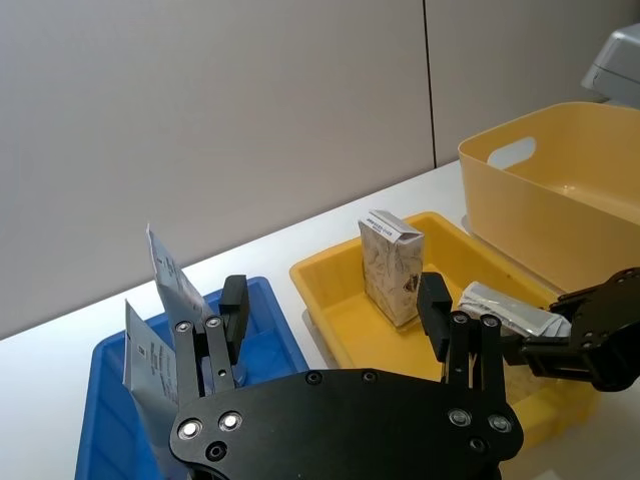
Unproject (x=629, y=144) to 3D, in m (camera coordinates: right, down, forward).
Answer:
(0.359, -0.110, 0.453)

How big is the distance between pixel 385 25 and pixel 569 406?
0.508 m

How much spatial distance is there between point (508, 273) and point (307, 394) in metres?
0.295

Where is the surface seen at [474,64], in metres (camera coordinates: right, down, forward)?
(0.258, -0.293, 0.655)

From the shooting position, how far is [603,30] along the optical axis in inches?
29.85

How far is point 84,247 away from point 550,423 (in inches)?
20.48

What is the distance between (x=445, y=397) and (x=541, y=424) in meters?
0.188

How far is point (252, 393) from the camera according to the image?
12.0cm

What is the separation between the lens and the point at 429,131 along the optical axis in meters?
0.679

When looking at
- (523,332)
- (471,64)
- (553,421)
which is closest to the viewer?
(523,332)

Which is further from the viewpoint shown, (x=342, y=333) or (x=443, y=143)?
(x=443, y=143)

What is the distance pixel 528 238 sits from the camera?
0.413 metres

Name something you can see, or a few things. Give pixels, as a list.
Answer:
- held carton (506, 313)

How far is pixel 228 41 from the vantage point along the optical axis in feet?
1.523

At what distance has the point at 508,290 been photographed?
0.363m

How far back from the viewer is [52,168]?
1.434 ft

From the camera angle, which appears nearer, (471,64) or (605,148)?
(605,148)

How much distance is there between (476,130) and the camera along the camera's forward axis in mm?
733
